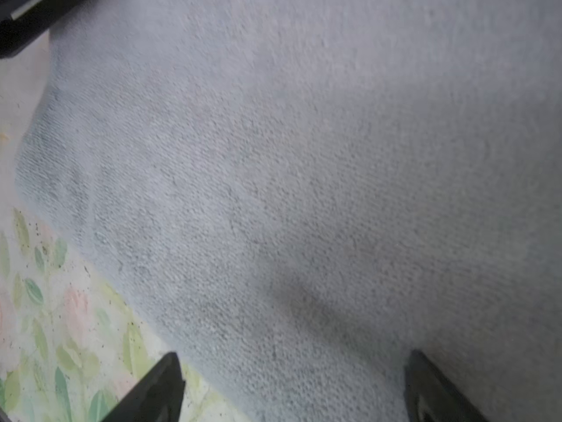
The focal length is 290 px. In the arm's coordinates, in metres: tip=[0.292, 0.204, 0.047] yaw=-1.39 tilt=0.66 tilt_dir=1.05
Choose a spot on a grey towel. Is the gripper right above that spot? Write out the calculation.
Grey towel: pixel (372, 139)
Where the gripper would land: (323, 332)
Error right in the picture ≈ 0.019 m
Error up in the picture ≈ 0.070 m
Picture right, in the arm's axes = (cos(yaw), sin(yaw)) = (cos(-1.39), sin(-1.39)) = (0.180, -0.984)
Picture up, in the arm's axes = (-sin(yaw), cos(yaw)) = (0.984, 0.180)
Move = error right × picture right + error up × picture up = 0.019 × (0.180, -0.984) + 0.070 × (0.984, 0.180) = (0.072, -0.006) m
Target = tip + move = (0.292, 0.204) + (0.072, -0.006) = (0.364, 0.198) m
Length of the move = √(0.072² + (-0.006)²) = 0.072 m
Lined up (within 0.02 m)? 0.072 ≥ 0.02, so no
